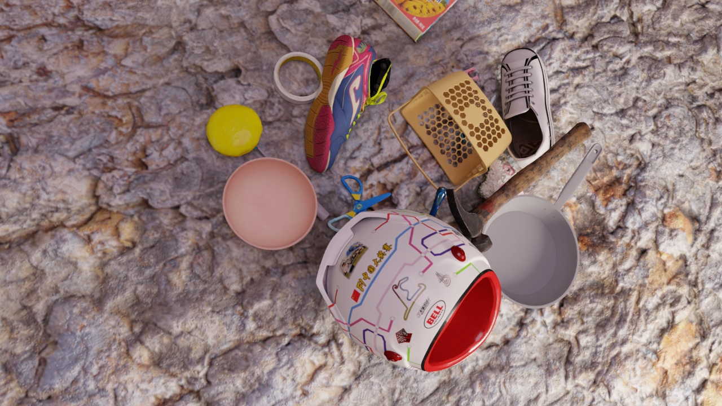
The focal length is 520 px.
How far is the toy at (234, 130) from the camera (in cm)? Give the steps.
Endpoints: (205, 130), (262, 130)
Real size ≈ 9.6 cm
Apparent size = 262 - 205 = 57 px
Distance from the camera = focal length · real size / apparent size = 520 · 9.6 / 57 = 87.6 cm
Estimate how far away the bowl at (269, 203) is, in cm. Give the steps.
Endpoints: (222, 203), (318, 203)
Real size ≈ 15.8 cm
Apparent size = 318 - 222 = 96 px
Distance from the camera = focal length · real size / apparent size = 520 · 15.8 / 96 = 85.6 cm
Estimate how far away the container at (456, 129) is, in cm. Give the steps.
Endpoints: (420, 89), (483, 173)
Real size ≈ 19.0 cm
Apparent size = √((483 - 420)² + (173 - 89)²) = 105 px
Distance from the camera = focal length · real size / apparent size = 520 · 19.0 / 105 = 94.1 cm
